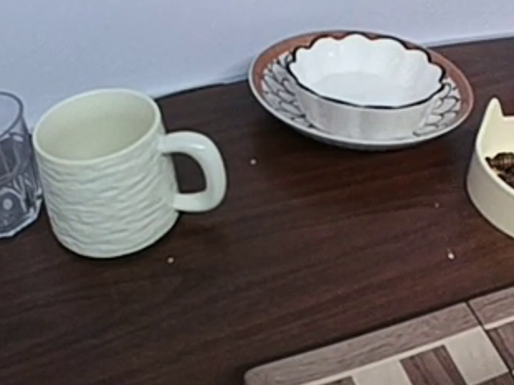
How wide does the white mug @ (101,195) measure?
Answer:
I'd put it at 0.119 meters.
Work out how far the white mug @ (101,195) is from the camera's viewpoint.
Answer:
It's about 0.349 meters away.
